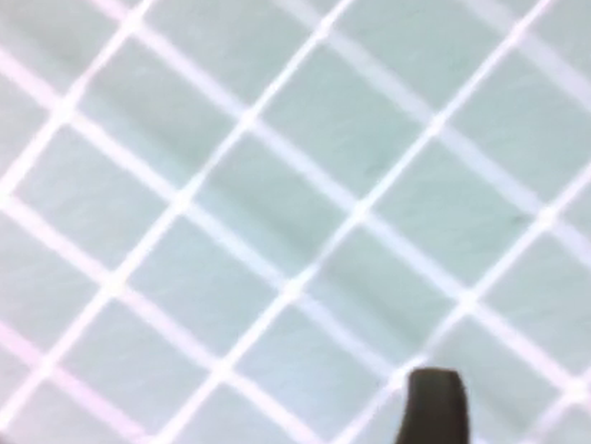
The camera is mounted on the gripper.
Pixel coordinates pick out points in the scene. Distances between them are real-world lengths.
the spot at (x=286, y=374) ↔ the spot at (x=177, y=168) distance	81 mm
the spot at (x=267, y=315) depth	304 mm
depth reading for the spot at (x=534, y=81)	270 mm
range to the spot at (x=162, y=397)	318 mm
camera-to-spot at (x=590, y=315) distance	283 mm
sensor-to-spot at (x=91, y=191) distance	305 mm
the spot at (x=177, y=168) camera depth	297 mm
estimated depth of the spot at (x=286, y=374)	307 mm
